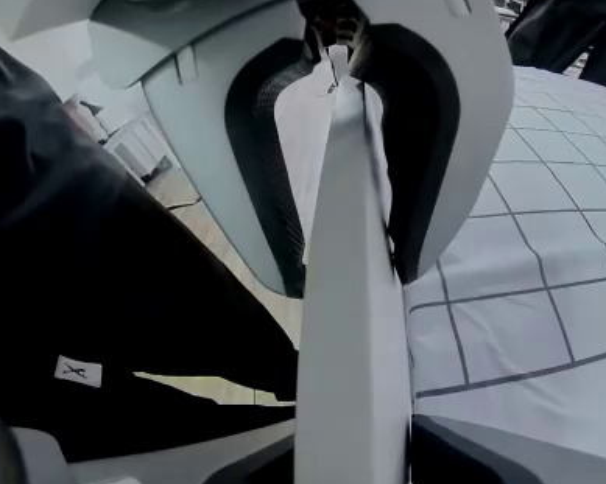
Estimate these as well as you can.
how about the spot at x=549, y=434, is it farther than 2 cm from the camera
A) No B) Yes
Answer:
B
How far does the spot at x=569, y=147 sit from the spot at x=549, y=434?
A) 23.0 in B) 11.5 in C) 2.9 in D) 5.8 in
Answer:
B
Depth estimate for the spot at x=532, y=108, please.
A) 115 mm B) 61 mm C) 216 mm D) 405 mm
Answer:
C
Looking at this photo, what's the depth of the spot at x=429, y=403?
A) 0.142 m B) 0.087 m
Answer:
B
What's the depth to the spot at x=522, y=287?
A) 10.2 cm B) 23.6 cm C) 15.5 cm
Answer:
A
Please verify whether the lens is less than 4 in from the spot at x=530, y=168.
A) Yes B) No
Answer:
B
